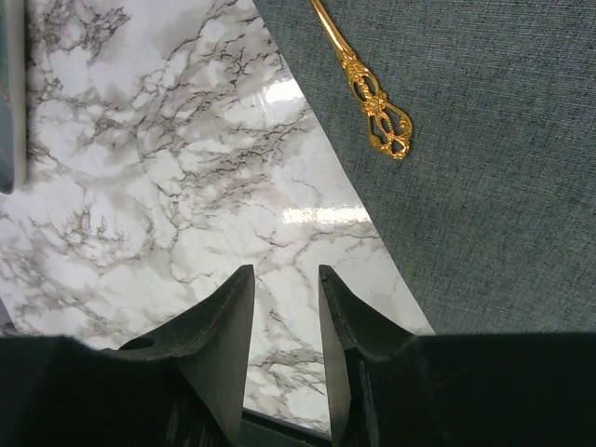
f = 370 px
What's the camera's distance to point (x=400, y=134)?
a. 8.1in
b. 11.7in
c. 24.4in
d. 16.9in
a
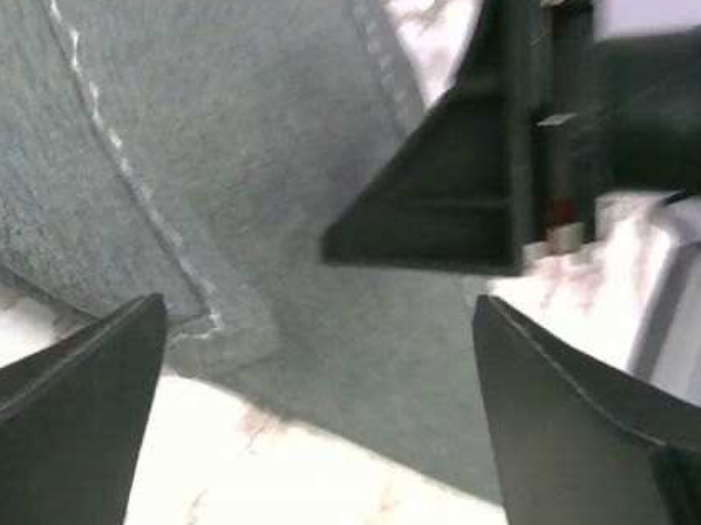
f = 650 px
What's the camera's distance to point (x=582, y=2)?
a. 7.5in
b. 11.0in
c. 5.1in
a
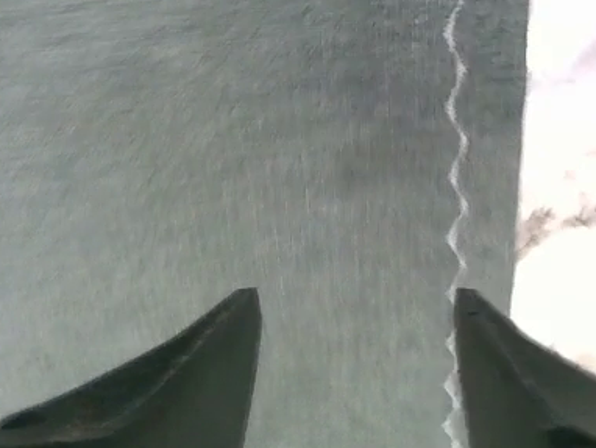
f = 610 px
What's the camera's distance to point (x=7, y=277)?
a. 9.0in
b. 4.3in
a
